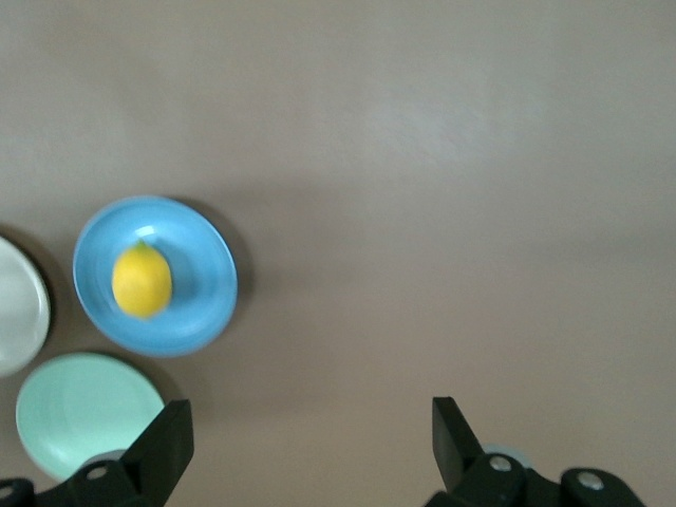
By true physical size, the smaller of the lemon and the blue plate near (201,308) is the lemon.
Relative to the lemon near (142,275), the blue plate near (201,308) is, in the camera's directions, 4.4 cm to the right, 4.6 cm down and 6.5 cm forward.
